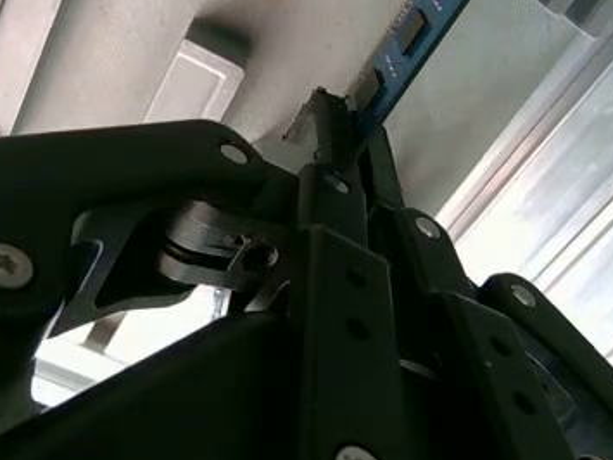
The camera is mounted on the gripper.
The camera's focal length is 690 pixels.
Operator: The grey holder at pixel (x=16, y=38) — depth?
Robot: approximately 165 millimeters
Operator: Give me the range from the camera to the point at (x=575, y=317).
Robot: approximately 240 millimeters
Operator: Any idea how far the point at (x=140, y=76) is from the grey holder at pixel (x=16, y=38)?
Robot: approximately 32 millimeters
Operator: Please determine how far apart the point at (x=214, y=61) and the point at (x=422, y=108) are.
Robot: approximately 59 millimeters
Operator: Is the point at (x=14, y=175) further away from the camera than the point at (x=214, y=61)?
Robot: no
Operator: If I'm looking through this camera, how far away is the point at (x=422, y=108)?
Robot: approximately 188 millimeters
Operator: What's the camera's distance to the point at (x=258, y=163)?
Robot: approximately 120 millimeters
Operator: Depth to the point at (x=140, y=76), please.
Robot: approximately 180 millimeters
